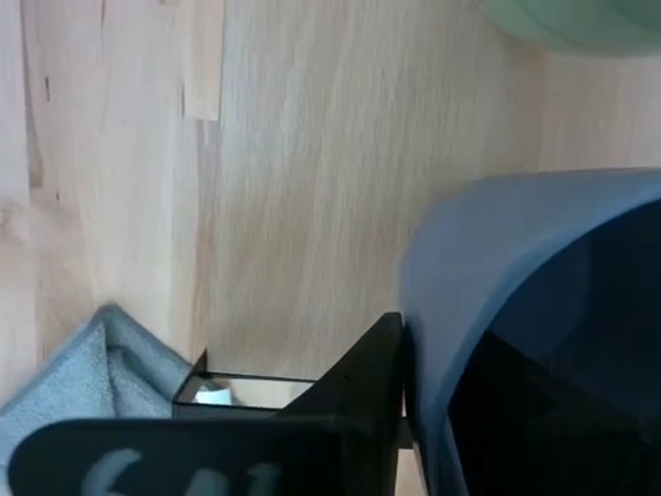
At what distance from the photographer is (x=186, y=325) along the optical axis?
32.3 cm

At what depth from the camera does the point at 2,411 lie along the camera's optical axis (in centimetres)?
32.4

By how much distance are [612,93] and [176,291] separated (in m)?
0.28

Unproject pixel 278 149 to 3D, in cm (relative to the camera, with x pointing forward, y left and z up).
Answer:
(15.1, 1.7, 3.3)

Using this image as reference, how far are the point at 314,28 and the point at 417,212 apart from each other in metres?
0.07

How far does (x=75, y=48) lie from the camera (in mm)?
286

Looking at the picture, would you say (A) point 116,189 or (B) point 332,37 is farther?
(A) point 116,189

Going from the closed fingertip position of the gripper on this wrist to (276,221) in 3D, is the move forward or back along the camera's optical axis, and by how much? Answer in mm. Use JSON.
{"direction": "forward", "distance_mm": 48}

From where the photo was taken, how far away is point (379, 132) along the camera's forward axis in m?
0.15

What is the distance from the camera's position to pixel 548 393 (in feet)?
0.20

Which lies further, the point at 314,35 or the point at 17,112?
the point at 17,112

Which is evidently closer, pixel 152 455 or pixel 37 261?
pixel 152 455

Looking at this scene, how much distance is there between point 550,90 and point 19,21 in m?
0.30

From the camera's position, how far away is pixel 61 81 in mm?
291

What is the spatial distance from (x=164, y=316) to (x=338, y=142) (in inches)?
8.82

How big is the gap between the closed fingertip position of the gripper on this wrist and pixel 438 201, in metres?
0.06

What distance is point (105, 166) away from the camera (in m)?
0.30

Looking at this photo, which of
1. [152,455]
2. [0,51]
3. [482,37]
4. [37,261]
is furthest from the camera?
[37,261]

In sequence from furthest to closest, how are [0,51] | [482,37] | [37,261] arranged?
[37,261] → [0,51] → [482,37]

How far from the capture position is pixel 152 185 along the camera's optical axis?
0.30 meters

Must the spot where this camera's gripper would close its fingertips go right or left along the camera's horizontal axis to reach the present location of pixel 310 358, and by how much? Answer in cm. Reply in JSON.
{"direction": "left", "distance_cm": 2.9}

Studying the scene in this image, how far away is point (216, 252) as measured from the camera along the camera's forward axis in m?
0.16

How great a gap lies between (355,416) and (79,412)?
323 millimetres

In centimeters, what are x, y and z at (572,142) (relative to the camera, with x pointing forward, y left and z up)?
(14.7, -8.4, 3.7)

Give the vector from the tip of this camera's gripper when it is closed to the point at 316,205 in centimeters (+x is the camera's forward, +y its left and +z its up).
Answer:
(4.7, 2.6, 3.5)

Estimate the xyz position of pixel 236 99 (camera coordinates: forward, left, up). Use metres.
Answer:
(0.148, 0.030, 0.048)

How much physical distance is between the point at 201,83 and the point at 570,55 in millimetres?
221
